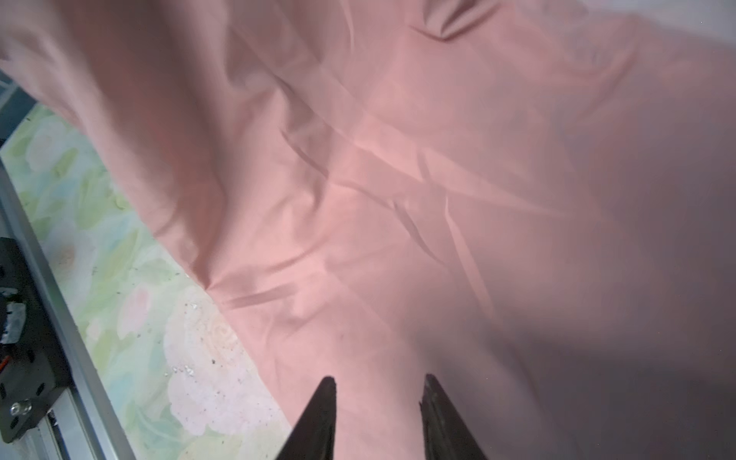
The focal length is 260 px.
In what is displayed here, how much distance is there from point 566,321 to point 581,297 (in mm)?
15

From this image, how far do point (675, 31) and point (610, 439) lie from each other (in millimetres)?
222

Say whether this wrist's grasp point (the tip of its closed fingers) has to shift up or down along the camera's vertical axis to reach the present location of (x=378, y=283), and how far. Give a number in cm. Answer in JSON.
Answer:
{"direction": "up", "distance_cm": 2.2}

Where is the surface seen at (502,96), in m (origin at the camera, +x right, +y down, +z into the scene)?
(0.088, -0.090, 0.176)

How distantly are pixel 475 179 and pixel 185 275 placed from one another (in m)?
0.238

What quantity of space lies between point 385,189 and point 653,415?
0.179m

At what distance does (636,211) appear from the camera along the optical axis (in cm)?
14.3

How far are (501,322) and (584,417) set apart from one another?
5.5 cm

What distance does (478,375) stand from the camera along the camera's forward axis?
0.147 metres

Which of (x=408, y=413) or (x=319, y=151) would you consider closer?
(x=408, y=413)

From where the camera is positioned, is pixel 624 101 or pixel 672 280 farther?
pixel 624 101

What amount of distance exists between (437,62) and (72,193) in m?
0.392

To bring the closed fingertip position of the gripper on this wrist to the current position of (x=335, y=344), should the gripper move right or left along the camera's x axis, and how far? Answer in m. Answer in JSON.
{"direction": "left", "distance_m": 0.024}

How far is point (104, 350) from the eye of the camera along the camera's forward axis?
0.740ft

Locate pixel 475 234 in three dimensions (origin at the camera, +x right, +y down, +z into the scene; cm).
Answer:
(6.4, -0.2, 16.3)

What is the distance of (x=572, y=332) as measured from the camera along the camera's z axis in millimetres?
140

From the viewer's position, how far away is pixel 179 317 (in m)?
0.210

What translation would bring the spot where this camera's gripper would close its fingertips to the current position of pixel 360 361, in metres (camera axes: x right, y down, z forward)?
(-0.008, 0.023, 0.071)

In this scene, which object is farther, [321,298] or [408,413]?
[321,298]

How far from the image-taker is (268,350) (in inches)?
7.22

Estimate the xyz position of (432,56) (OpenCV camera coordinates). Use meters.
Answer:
(0.044, -0.127, 0.194)

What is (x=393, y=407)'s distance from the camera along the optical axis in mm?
155

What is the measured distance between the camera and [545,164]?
161 mm

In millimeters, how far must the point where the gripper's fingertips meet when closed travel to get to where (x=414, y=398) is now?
75

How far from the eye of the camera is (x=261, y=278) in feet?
0.638
